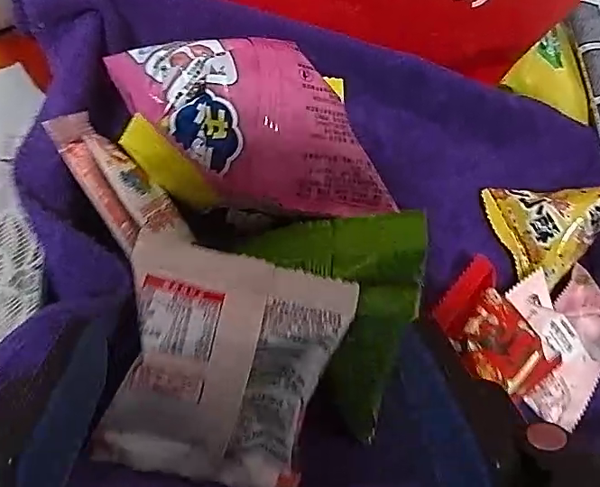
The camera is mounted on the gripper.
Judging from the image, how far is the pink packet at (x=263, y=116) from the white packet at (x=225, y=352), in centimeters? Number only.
7.3
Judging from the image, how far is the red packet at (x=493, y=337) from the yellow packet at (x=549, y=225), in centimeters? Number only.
8.8
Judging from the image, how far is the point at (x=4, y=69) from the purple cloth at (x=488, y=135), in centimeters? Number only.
26.1
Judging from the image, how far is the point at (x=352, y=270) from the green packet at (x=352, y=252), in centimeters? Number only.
0.5
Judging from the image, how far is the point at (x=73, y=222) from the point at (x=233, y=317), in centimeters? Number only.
5.4
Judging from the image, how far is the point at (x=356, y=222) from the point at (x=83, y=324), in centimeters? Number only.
9.2
